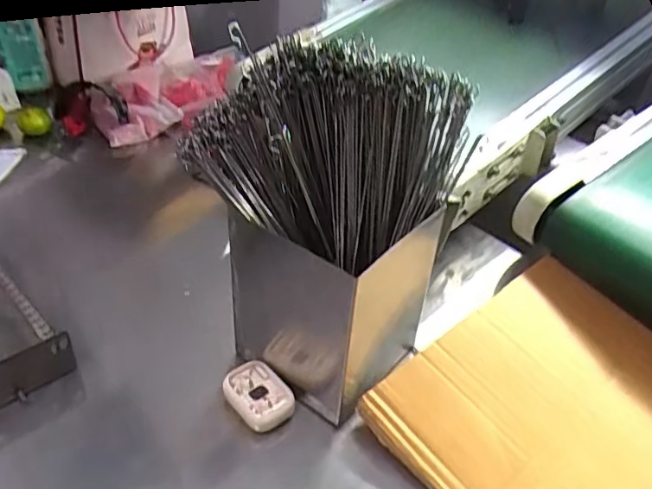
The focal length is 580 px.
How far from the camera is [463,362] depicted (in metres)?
0.633

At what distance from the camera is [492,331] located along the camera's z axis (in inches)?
26.03

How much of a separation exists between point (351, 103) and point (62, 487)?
4.182 ft

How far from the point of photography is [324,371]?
0.624 meters

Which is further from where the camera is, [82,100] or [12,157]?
[82,100]

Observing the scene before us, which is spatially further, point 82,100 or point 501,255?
point 82,100

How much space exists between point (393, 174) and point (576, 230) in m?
0.315

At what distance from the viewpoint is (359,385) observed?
2.044 feet

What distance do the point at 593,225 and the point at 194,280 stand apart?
0.638 metres

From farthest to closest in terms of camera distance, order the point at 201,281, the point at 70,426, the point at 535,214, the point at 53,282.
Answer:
1. the point at 70,426
2. the point at 53,282
3. the point at 201,281
4. the point at 535,214

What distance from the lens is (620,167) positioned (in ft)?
2.573

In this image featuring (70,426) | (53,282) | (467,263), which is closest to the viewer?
(467,263)

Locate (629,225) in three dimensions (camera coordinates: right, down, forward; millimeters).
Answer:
(371, -24, 709)

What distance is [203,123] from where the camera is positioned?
20.49 inches

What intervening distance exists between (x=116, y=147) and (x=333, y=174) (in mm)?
608

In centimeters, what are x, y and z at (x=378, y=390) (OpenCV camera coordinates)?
(5.4, 15.2, 60.2)

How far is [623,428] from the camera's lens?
60.6cm

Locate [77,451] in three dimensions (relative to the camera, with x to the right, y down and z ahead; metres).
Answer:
(-0.574, 0.478, 1.340)

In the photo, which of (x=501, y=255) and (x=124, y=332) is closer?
(x=501, y=255)

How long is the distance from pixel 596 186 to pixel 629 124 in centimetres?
16.1

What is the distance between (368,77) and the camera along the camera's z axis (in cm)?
53.3

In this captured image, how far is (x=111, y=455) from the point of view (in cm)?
135.1

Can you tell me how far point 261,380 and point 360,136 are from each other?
0.270 meters
